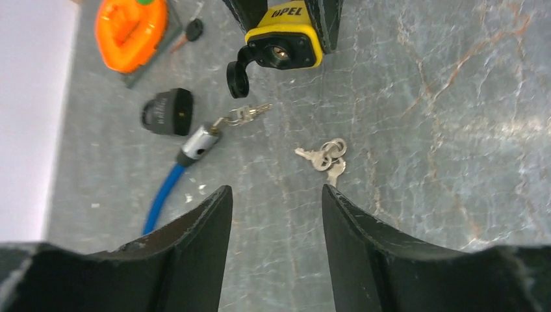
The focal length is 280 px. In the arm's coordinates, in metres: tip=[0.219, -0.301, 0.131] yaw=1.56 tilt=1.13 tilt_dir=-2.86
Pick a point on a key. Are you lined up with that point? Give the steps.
Key: pixel (335, 171)
Spot straight below the gripper: (346, 195)
Gap right in the image ≈ -0.008 m
Gap up in the image ≈ 0.022 m
Image right, in the arm's axes = (cos(yaw), sin(yaw)) = (cos(1.56), sin(1.56)) = (0.011, 1.000)
Image up, in the arm's axes = (-sin(yaw), cos(yaw)) = (-1.000, 0.011)
Move = gap right * image right + gap up * image up = -0.008 * (0.011, 1.000) + 0.022 * (-1.000, 0.011) = (-0.022, -0.008) m
Goal = tip + move = (0.219, -0.301) + (-0.022, -0.008) = (0.197, -0.309) m
Distance to move = sqrt((-0.022)^2 + (-0.008)^2) = 0.023 m
Lined up (within 0.02 m)? 0.023 >= 0.02, so no
